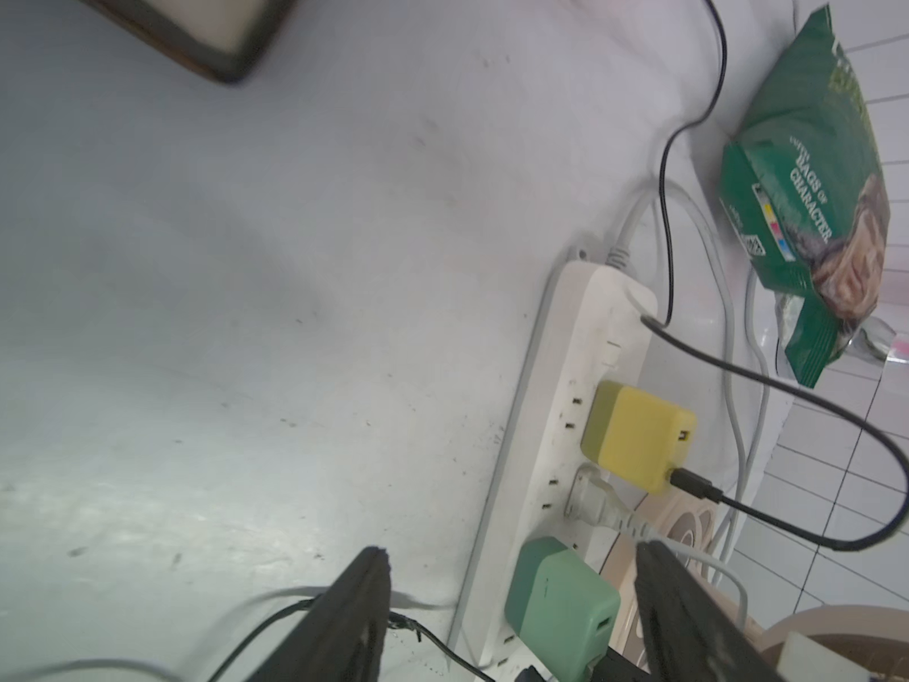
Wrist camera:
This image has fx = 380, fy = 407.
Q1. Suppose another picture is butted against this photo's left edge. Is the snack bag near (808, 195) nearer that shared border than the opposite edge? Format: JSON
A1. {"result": "no"}

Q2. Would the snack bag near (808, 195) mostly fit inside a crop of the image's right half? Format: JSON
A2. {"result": "yes"}

